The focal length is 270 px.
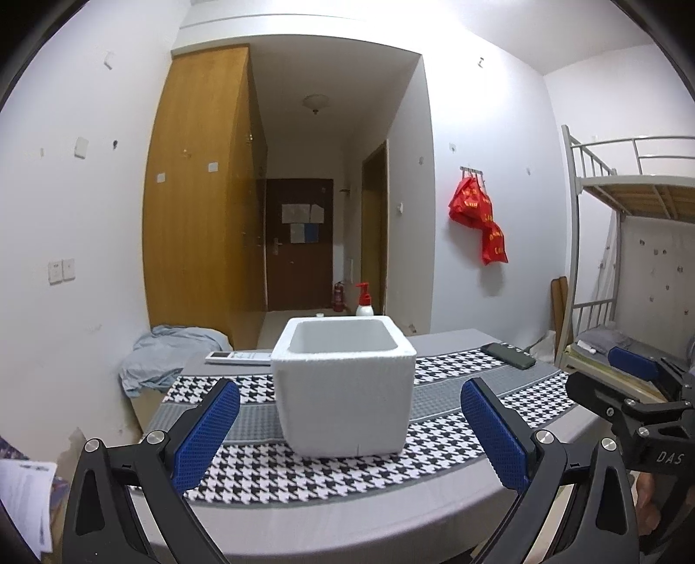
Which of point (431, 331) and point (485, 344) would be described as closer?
point (485, 344)

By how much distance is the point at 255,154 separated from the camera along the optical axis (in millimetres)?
2369

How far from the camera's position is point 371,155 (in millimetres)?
2561

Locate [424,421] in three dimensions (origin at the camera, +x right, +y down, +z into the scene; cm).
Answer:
(12.9, 20.5, 41.6)

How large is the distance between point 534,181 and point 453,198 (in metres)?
0.998

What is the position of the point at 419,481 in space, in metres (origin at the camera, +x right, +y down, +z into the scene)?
(0.091, 0.234, 0.282)

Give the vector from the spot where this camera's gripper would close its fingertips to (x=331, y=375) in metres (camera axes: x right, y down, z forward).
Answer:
(-0.021, 0.050, 0.172)

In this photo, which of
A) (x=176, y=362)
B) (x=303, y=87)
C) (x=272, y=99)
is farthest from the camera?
(x=272, y=99)

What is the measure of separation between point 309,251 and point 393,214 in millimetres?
2090

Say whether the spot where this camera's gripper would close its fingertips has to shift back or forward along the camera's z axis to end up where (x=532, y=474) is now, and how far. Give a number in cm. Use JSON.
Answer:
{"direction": "back", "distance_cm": 8.0}

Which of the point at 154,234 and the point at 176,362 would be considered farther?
the point at 154,234

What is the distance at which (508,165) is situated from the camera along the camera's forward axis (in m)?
1.612

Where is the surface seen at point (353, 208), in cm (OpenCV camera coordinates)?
(5.1, -124.7, 341.2)

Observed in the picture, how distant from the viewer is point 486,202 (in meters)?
1.502

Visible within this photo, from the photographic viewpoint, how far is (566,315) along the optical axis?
122.4cm

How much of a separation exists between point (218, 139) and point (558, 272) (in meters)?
2.953

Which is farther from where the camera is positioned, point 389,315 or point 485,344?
point 389,315

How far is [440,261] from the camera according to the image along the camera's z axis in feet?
5.339

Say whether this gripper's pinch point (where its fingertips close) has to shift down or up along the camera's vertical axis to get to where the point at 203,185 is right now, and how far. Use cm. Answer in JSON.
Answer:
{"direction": "up", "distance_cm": 72.3}

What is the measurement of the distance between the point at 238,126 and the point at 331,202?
2.595 metres

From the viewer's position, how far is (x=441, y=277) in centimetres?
165.3

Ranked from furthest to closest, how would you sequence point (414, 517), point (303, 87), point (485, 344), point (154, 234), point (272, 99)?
point (272, 99) → point (303, 87) → point (154, 234) → point (485, 344) → point (414, 517)

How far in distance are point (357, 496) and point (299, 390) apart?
154mm

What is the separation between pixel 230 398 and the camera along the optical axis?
9.9cm

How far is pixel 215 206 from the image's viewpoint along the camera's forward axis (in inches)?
53.25

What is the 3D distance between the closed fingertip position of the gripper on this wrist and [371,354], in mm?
180

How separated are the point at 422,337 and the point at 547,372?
0.412 m
